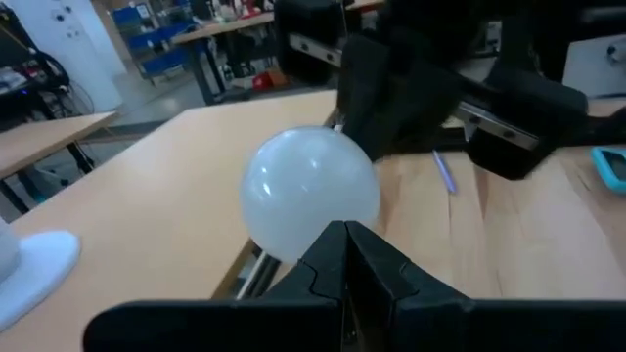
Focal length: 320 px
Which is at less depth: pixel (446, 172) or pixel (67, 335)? Pixel (67, 335)
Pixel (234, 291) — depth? Approximately 459 mm
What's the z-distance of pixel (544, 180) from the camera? Approximately 500 mm
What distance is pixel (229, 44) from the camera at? Approximately 3038 mm
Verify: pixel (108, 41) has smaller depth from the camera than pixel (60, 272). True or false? False
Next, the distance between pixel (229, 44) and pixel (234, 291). Approximately 3049 mm
